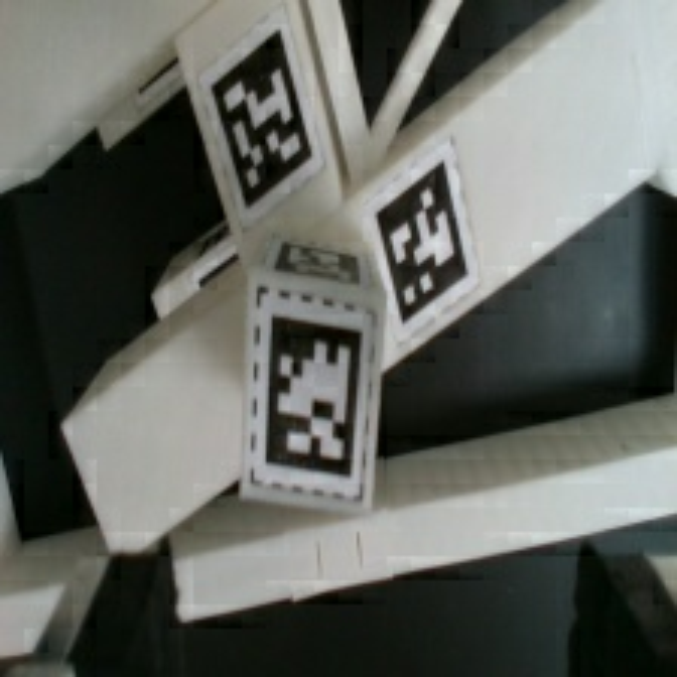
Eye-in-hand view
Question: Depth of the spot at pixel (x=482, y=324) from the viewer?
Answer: 24.3 centimeters

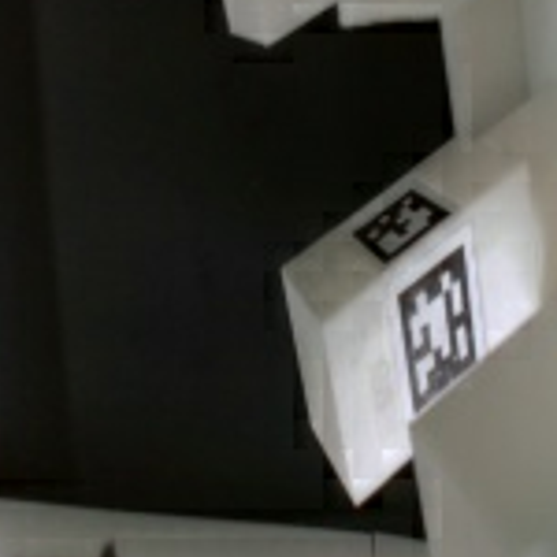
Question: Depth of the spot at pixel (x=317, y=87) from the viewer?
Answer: 19.5 centimeters

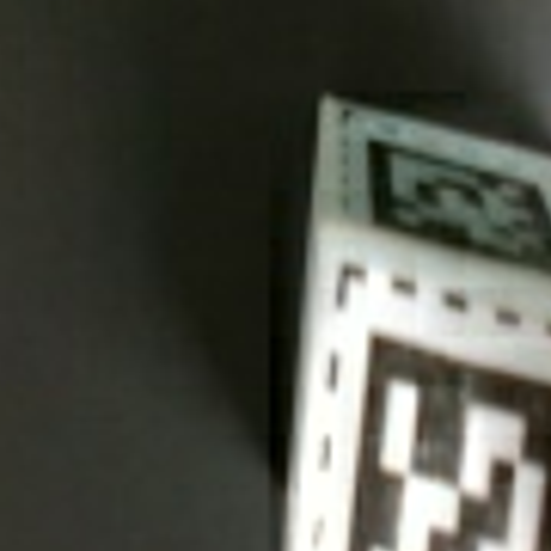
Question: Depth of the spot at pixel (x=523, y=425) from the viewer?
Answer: 9.0 centimeters

